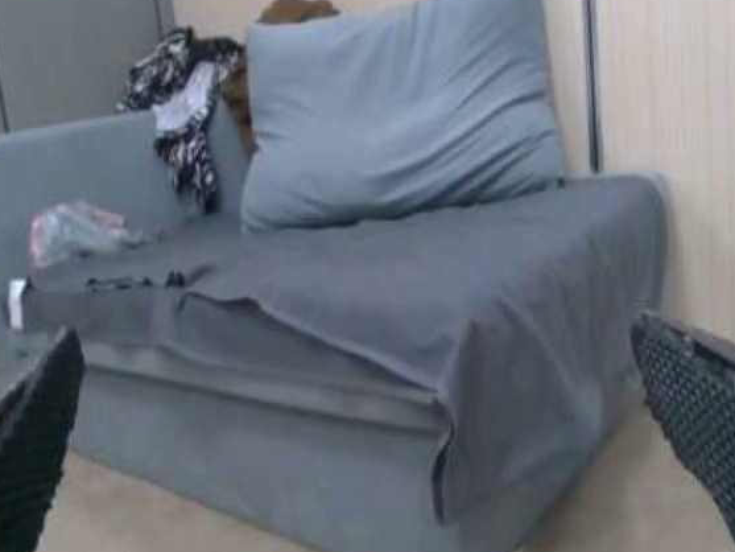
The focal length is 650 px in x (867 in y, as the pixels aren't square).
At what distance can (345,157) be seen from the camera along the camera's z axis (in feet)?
4.140

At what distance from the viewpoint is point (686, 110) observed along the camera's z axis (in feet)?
4.053

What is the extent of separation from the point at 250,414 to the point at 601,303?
1.594ft

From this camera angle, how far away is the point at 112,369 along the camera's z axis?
43.11 inches

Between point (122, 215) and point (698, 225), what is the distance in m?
1.229

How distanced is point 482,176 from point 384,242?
31.0cm

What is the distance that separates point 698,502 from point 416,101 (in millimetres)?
701

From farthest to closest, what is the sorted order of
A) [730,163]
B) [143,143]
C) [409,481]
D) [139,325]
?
[143,143] → [730,163] → [139,325] → [409,481]

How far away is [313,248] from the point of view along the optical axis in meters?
1.020

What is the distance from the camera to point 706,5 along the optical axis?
46.88 inches

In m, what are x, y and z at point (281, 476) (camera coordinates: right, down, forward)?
(-0.120, 0.207, 0.867)

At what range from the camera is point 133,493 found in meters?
1.079

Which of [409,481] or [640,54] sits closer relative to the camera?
[409,481]

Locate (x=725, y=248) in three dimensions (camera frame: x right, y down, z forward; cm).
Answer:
(64.3, -3.4, 124.4)

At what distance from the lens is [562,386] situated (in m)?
0.741

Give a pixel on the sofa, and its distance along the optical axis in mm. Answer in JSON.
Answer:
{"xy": [352, 361], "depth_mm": 705}

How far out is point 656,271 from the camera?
1.192 meters

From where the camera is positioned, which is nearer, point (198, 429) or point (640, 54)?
point (198, 429)
